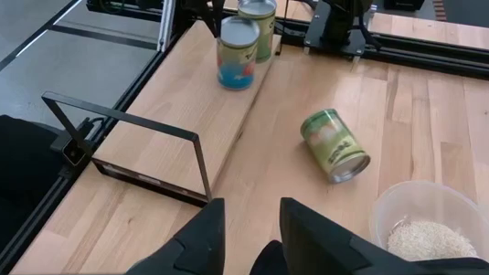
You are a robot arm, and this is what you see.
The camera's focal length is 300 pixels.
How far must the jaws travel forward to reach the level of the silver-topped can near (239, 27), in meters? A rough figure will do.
0.42m.

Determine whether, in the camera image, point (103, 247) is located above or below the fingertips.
Below.

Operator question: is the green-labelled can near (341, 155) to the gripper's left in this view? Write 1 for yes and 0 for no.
0

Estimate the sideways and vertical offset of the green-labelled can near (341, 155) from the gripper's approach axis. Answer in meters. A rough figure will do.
Right: 0.15m / down: 0.08m.

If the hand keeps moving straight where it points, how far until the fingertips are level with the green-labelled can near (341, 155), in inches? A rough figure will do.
12in.

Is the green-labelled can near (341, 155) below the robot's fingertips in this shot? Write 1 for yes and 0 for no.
0.

